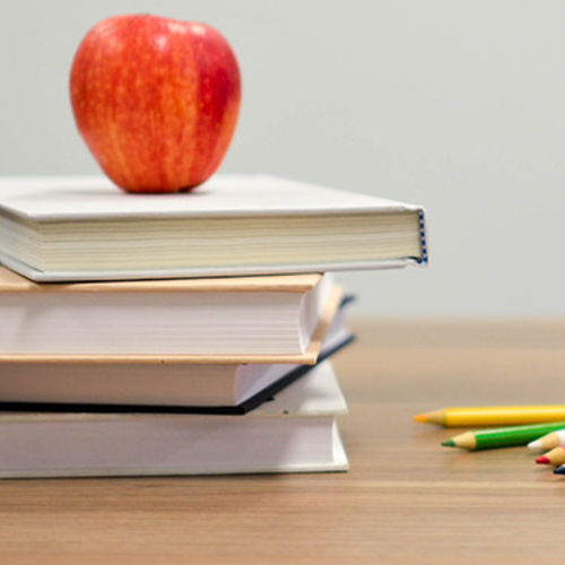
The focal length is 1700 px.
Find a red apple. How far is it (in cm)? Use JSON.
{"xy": [156, 101], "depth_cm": 72.5}
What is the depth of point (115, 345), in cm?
63.8
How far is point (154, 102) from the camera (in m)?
0.725
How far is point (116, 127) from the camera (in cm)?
73.1
